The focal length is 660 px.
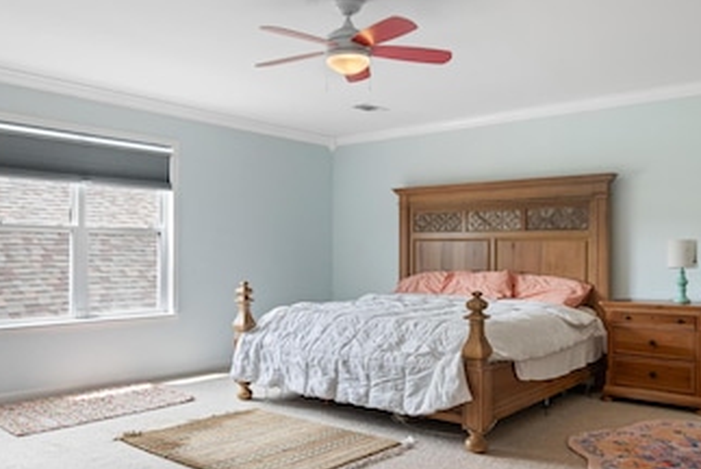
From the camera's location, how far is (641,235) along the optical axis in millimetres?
5369

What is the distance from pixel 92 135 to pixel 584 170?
4127mm

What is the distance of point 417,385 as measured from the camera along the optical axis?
157 inches

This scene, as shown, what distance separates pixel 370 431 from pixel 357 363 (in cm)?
44

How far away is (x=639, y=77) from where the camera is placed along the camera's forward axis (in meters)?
4.98

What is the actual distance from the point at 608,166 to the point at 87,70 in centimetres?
417

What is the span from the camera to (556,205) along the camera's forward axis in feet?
18.8

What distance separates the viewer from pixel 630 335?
192 inches

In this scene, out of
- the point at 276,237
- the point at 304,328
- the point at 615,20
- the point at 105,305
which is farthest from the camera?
the point at 276,237

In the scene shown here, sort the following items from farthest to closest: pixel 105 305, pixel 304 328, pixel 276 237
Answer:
pixel 276 237
pixel 105 305
pixel 304 328

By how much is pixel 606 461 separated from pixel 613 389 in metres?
1.61

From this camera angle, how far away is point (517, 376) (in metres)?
4.12

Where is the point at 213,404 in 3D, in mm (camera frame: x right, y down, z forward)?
(-1009, 1269, 4816)

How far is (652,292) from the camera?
5.27 m

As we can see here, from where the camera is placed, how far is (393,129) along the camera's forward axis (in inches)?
274

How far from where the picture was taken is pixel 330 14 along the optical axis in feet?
12.2

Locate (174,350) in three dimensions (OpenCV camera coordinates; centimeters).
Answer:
(-158, 106, 589)

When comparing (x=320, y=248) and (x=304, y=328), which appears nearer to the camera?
(x=304, y=328)

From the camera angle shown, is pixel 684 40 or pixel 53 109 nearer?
pixel 684 40

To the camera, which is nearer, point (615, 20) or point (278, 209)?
point (615, 20)

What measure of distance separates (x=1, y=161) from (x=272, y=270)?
270cm

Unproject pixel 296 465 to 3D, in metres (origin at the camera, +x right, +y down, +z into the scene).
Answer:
(-0.28, 1.22, 3.41)

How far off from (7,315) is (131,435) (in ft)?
5.63
